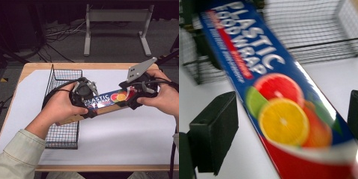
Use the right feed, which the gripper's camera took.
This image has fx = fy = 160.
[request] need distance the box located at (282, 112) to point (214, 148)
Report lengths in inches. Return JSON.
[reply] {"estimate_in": 2.3}
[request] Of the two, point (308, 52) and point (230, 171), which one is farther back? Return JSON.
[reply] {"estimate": "point (308, 52)"}
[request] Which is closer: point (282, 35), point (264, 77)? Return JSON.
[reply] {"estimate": "point (264, 77)"}
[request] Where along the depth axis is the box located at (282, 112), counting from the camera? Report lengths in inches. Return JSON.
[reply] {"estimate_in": 4.6}
